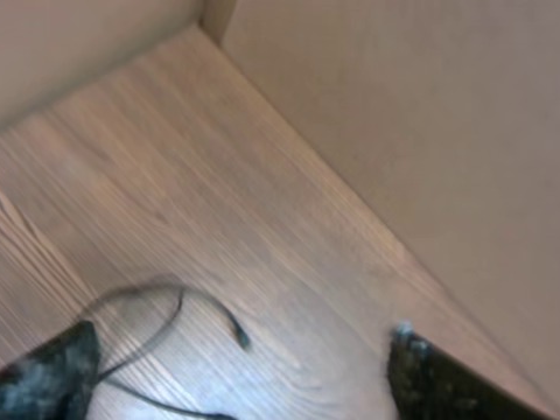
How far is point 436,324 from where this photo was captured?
0.602 m

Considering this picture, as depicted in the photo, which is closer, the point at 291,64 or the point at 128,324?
the point at 128,324

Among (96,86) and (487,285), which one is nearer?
(96,86)

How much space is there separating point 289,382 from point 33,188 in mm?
399

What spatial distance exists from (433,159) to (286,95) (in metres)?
0.234

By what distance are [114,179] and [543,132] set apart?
1.589 ft

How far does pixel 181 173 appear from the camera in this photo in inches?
20.23

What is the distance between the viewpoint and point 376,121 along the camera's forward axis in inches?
20.29

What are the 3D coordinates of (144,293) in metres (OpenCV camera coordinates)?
(-0.165, 0.101, 0.446)

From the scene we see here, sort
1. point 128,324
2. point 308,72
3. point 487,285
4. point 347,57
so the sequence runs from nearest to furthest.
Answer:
point 128,324 → point 347,57 → point 308,72 → point 487,285

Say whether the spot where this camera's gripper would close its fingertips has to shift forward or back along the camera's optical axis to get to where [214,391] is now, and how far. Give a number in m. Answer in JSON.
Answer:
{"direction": "forward", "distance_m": 0.349}

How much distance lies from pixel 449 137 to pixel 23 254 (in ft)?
1.686

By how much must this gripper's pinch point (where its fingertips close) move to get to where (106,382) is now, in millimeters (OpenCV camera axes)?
(-183, 157, 308)

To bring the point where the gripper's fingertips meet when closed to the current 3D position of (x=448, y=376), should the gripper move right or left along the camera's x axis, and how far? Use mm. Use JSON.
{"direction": "right", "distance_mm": 40}

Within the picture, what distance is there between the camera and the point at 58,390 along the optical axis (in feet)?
0.239

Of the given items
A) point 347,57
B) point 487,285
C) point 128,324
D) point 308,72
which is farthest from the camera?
point 487,285

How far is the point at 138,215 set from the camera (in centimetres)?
47.3

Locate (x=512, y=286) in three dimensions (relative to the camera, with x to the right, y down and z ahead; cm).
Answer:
(31.6, 10.4, 54.1)

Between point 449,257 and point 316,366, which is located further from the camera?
point 449,257

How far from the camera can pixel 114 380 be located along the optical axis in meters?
0.406

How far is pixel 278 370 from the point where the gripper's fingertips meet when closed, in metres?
0.423

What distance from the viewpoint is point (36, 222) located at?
423 mm

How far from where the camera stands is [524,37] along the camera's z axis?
36.2 cm

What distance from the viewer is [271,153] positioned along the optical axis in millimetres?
582

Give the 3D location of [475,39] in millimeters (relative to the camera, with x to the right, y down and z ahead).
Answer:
(191, -168, 386)

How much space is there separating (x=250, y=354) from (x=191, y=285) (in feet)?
0.373

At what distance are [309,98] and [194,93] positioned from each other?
0.172 m
